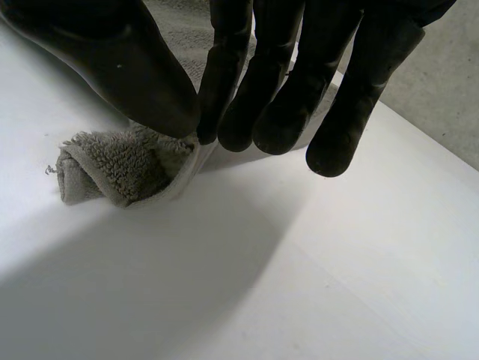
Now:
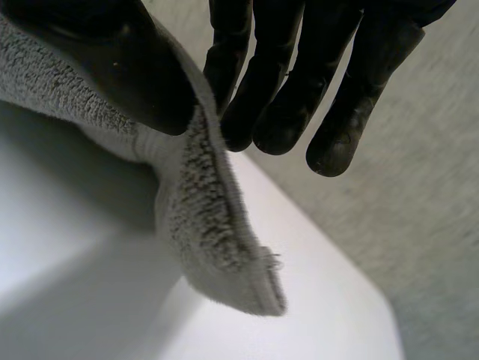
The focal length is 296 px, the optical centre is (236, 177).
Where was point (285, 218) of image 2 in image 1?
[417, 141]
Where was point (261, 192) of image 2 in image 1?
[384, 117]
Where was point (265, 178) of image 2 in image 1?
[382, 105]
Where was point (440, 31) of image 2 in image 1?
out of view
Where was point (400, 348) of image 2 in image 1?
out of view
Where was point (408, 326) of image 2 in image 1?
out of view
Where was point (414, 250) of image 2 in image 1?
out of view
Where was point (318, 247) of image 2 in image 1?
[459, 169]
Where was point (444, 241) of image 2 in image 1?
out of view
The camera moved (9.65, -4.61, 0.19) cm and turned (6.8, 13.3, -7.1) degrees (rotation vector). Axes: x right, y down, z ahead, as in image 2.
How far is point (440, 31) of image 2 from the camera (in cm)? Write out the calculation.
In image 1: out of view, so can't triangulate
Depth by eye ≈ 50.8 cm
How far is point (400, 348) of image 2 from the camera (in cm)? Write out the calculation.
In image 1: out of view, so can't triangulate
Depth by eye ≈ 51.0 cm
